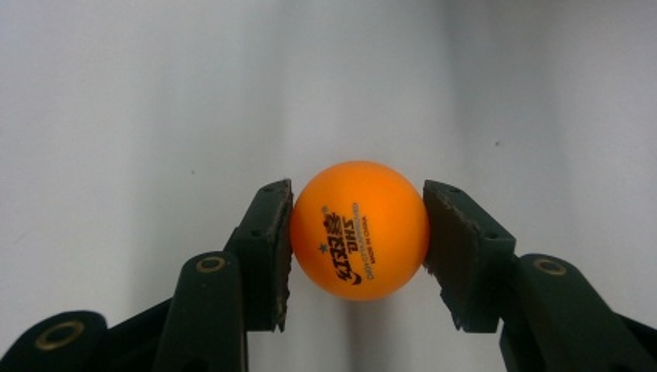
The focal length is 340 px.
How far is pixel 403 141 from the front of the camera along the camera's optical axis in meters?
0.152

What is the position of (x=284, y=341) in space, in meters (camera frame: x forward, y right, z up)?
(0.141, -0.019, -0.065)

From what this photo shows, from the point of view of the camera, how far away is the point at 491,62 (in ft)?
0.506

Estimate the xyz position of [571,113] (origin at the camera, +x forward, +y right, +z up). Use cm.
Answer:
(14.6, 10.6, 3.2)

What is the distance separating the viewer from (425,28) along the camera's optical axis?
161mm

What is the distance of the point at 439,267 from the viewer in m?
0.084

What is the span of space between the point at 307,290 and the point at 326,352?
26mm

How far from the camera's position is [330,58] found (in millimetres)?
164

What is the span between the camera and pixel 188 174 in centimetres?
16.1

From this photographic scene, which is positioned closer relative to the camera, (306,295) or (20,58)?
(306,295)

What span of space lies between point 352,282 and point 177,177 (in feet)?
0.392

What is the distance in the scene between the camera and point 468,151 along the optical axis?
0.483 feet

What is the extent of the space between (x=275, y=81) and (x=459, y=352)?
0.475 ft

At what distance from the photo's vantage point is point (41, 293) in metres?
0.158

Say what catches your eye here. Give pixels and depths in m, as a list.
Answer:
- orange table tennis ball (358,230): 0.073 m

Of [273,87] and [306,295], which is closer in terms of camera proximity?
[306,295]

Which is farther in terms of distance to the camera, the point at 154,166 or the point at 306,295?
the point at 154,166

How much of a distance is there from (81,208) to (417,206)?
166 mm
